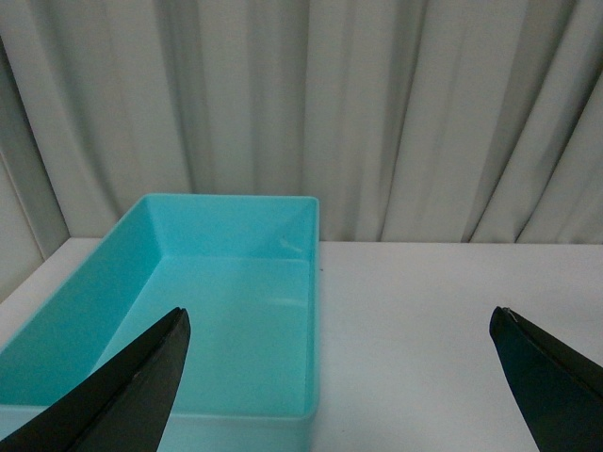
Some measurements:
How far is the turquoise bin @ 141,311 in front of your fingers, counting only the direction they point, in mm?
Approximately 275 mm.
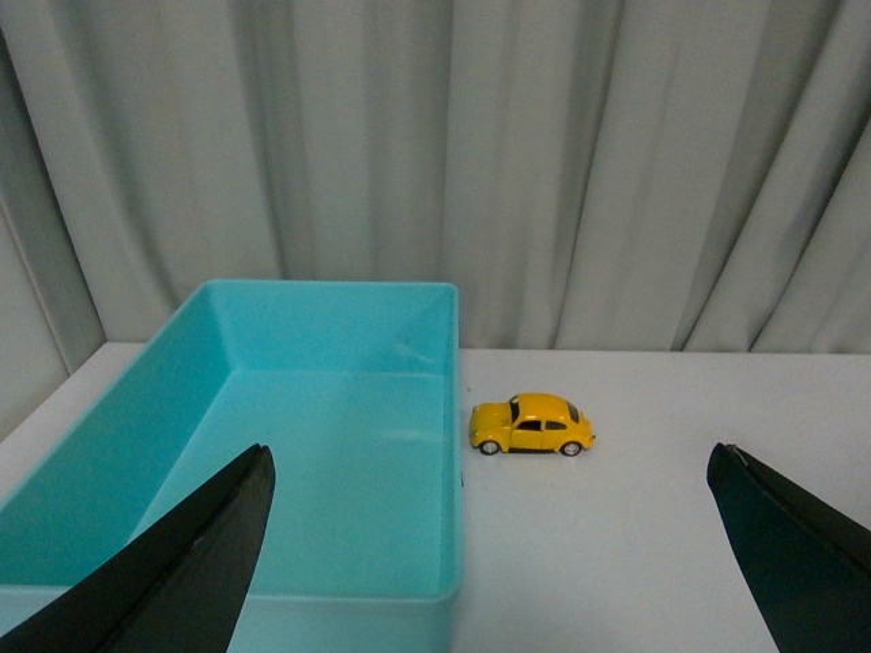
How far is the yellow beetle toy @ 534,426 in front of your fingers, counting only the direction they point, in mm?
Approximately 275 mm.
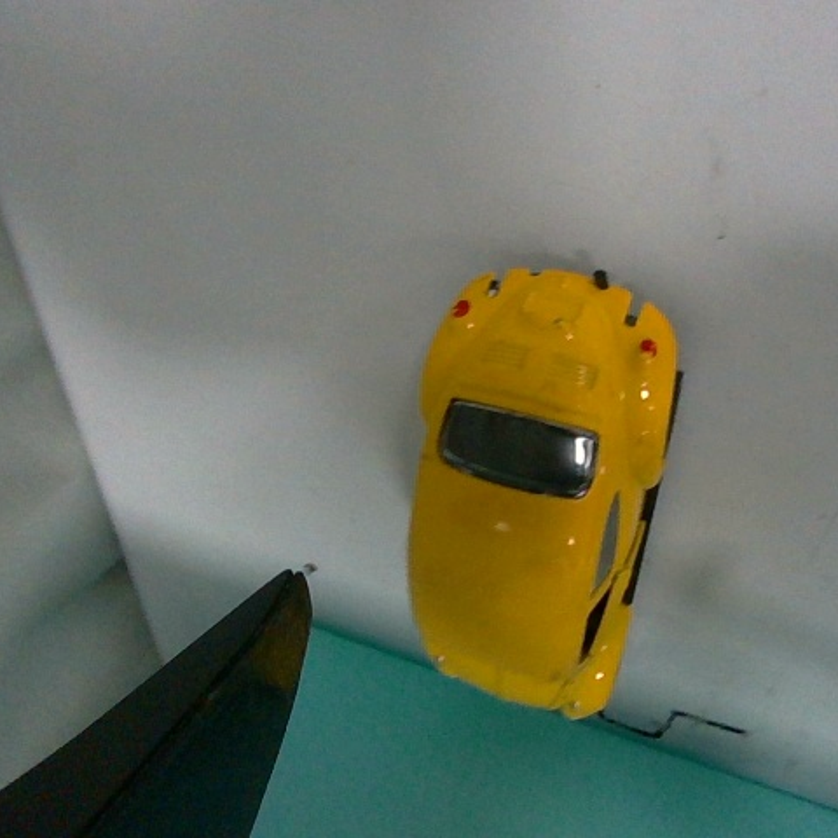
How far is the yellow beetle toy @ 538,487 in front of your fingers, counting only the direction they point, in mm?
Approximately 10 mm.
